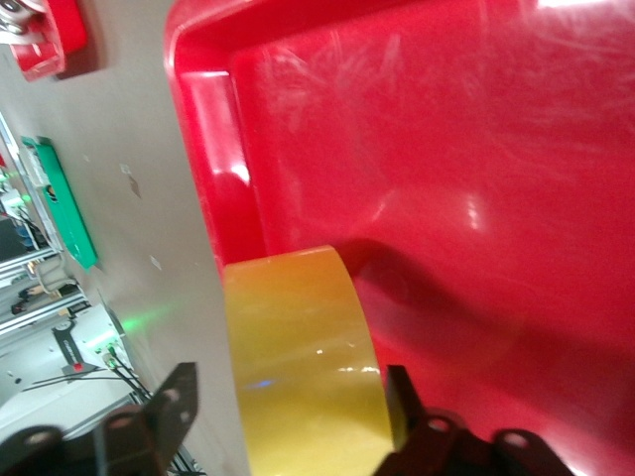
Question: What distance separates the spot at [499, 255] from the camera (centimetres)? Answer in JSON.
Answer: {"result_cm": 13.8}

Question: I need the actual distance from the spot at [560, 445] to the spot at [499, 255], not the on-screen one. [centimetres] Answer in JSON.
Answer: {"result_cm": 8.1}

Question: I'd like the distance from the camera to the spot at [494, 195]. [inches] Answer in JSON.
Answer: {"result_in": 5.2}

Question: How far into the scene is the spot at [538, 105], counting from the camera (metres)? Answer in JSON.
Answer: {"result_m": 0.111}

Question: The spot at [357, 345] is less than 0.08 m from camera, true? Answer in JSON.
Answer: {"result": false}

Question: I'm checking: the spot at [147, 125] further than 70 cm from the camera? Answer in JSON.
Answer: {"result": false}

